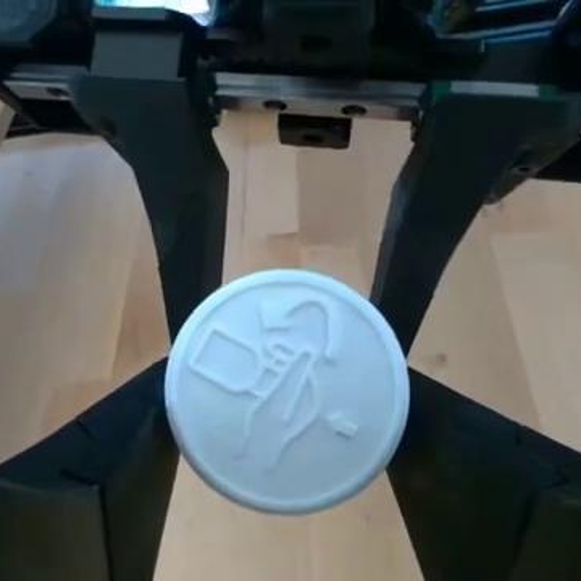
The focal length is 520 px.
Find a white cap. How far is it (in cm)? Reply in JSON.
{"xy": [288, 372], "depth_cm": 8.5}
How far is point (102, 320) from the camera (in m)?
0.410
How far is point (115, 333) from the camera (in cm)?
40.1
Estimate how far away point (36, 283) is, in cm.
44.4
